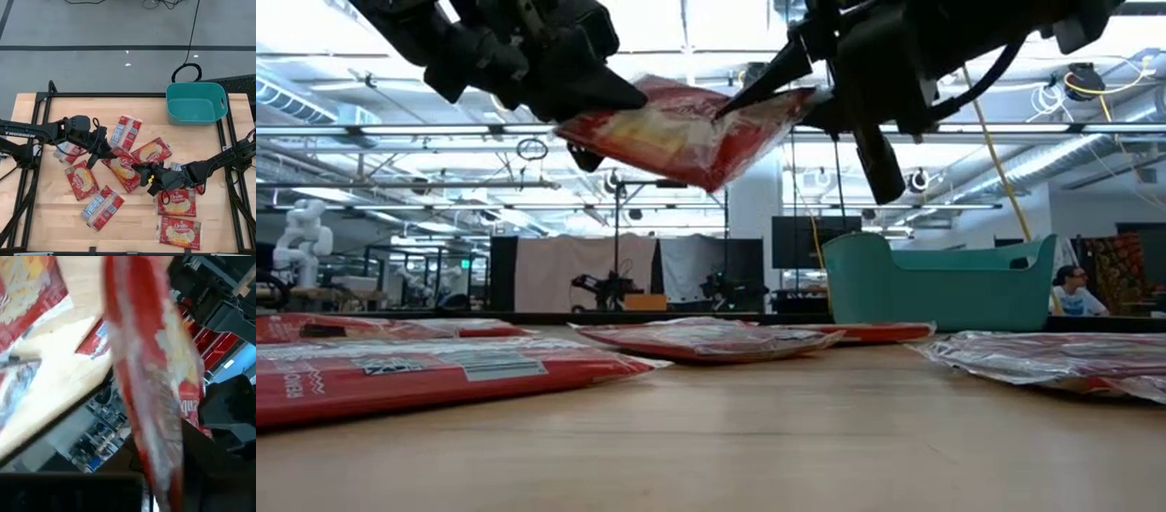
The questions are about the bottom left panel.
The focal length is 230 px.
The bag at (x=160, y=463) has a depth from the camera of 3 inches.
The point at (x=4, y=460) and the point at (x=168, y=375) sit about 18 inches from each other.
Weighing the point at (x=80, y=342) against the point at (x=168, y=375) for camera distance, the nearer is the point at (x=168, y=375).
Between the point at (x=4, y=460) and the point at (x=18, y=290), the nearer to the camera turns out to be the point at (x=18, y=290).
